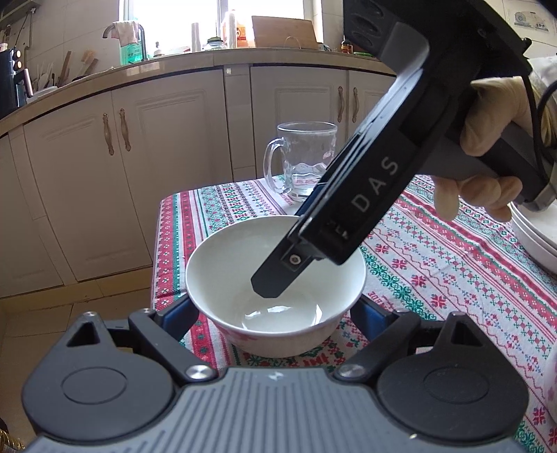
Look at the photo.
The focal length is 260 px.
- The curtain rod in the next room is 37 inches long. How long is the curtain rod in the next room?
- The curtain rod is 37 inches long.
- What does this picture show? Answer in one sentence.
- It shows black grippers around a white bowl on a table with a patterned cloth in a kitchen.
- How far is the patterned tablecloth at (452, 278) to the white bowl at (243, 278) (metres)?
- 0.190 meters
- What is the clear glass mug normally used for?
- Holding drinks
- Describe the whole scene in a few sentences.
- A gripper is positioned at a white bowl on a table covered with a colourful patterned cloth, with a clear glass mug standing behind it. Another black device marked DAS reaches in from the right, held by a gloved hand. In the background there are pale kitchen cupboards under a countertop with a tap and various items on it.
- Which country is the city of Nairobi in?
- Kenya
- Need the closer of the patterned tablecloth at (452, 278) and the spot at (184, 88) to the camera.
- the patterned tablecloth at (452, 278)
